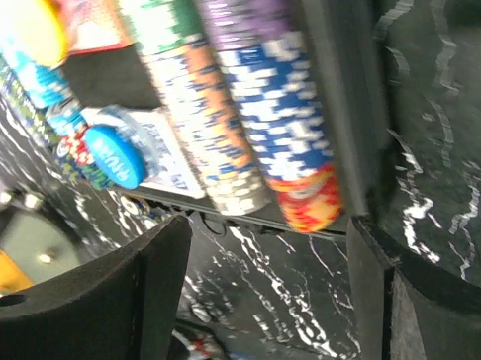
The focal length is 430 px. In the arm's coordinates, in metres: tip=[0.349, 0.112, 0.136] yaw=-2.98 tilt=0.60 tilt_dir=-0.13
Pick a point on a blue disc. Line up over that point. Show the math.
Blue disc: pixel (116, 155)
Where the gripper would land: (363, 118)
Offset right in the picture ≈ -0.153 m
Offset up in the picture ≈ -0.065 m
Picture right, in the arm's axes = (cos(yaw), sin(yaw)) = (cos(-2.98), sin(-2.98)) = (-0.987, -0.161)
Picture up, in the arm's axes = (-sin(yaw), cos(yaw)) = (0.161, -0.987)
Move = offset right · picture right + offset up · picture up = -0.153 · (-0.987, -0.161) + (-0.065) · (0.161, -0.987) = (0.141, 0.089) m
Target = tip + move = (0.349, 0.112) + (0.141, 0.089) = (0.490, 0.201) m
Length of the move = √(0.141² + 0.089²) = 0.167 m
Lined up to begin with (within 0.02 m)? 0.167 ≥ 0.02, so no
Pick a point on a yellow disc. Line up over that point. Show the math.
Yellow disc: pixel (29, 9)
Where the gripper would land: (363, 118)
Offset right in the picture ≈ -0.183 m
Offset up in the picture ≈ 0.027 m
Picture right, in the arm's axes = (cos(yaw), sin(yaw)) = (cos(-2.98), sin(-2.98)) = (-0.987, -0.161)
Picture up, in the arm's axes = (-sin(yaw), cos(yaw)) = (0.161, -0.987)
Move = offset right · picture right + offset up · picture up = -0.183 · (-0.987, -0.161) + 0.027 · (0.161, -0.987) = (0.185, 0.003) m
Target = tip + move = (0.349, 0.112) + (0.185, 0.003) = (0.534, 0.115) m
Length of the move = √(0.185² + 0.003²) = 0.185 m
Lined up to begin with (within 0.02 m)? 0.185 ≥ 0.02, so no
